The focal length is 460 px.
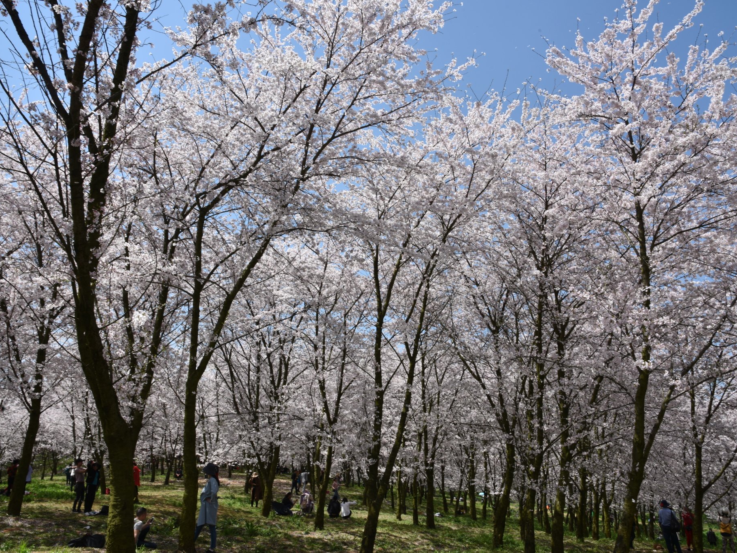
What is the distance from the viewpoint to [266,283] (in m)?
12.3

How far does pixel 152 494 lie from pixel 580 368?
17.9 metres

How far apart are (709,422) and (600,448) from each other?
401 cm

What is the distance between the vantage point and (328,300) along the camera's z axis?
13514mm

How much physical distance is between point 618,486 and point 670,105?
16343 millimetres

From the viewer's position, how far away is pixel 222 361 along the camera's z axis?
18.1 m

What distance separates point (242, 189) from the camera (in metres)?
6.96

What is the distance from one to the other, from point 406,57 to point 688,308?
691 cm

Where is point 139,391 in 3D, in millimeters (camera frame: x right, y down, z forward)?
(-3818, 1907, 7449)

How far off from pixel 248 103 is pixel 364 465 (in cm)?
806

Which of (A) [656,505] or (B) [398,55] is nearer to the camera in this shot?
(B) [398,55]

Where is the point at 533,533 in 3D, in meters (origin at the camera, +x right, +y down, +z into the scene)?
(3.52, 5.49, 9.87)

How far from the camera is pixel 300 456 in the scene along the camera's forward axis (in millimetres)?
27984

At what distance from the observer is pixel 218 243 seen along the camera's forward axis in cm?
860

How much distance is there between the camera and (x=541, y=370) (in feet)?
31.8

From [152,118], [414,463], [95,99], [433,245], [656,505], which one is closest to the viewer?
[95,99]

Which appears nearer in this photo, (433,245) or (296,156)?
(296,156)

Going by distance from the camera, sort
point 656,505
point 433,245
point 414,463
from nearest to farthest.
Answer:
point 433,245 → point 414,463 → point 656,505

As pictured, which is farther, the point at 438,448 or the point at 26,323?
the point at 438,448

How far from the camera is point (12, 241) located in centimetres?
1122

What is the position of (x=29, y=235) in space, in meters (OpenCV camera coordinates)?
(-8.17, -0.98, 10.70)

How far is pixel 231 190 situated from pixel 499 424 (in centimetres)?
812

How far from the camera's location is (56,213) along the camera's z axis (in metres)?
8.55
